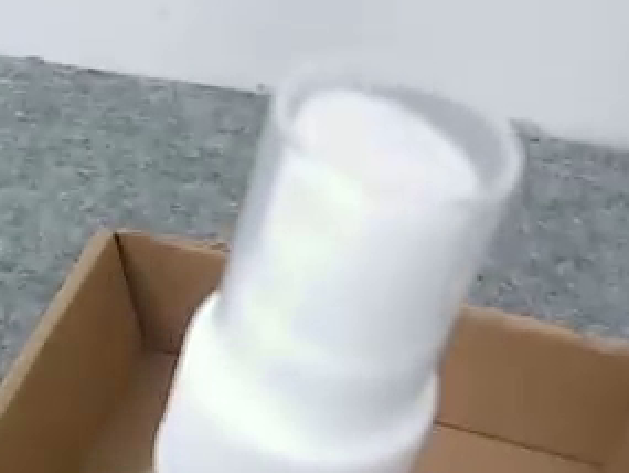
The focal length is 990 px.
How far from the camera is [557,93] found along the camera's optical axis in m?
0.373

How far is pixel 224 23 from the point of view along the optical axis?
14.97 inches

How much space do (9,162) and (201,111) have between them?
0.241 feet

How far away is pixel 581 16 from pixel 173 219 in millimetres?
156

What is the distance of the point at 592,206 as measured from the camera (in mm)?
348

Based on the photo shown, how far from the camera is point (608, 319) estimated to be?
1.030ft

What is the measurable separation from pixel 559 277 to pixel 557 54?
86 mm

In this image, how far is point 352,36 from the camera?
375 millimetres

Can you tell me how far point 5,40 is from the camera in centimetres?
40.4

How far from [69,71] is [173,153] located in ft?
0.210

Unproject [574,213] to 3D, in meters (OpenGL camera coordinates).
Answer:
(0.090, 0.008, -0.347)

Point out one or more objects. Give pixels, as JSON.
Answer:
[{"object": "cardboard box", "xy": [29, 418]}]

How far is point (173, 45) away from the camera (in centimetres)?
38.8

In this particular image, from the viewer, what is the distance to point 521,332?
0.264 meters

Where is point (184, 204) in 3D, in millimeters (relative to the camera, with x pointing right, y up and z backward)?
(-45, 11, -346)
